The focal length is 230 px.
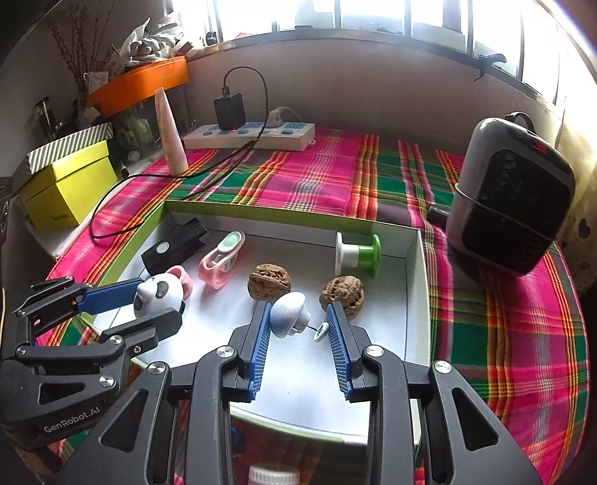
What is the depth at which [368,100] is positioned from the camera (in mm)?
374

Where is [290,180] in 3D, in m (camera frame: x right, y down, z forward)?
(-0.008, -0.086, 0.271)

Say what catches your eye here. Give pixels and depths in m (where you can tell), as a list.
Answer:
- spool (356, 256): 0.157 m
- tray (414, 284): 0.147 m
- heater (511, 202)

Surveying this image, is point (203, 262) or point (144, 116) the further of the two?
point (144, 116)

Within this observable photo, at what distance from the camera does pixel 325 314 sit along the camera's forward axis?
0.509 ft

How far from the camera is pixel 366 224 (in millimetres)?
166

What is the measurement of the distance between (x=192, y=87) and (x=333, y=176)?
1.547ft

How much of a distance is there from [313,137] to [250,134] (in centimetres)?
10.7

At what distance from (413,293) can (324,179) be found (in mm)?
181

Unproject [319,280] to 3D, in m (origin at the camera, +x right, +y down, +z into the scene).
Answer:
(0.017, 0.023, 0.173)

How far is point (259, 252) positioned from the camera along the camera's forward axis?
19.5 centimetres

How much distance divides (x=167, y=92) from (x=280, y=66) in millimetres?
270

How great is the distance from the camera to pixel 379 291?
6.42 inches

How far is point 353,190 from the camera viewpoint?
253mm

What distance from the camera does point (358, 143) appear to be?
35.3cm

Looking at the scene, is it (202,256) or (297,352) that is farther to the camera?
(202,256)

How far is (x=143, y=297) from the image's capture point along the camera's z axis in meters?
0.123
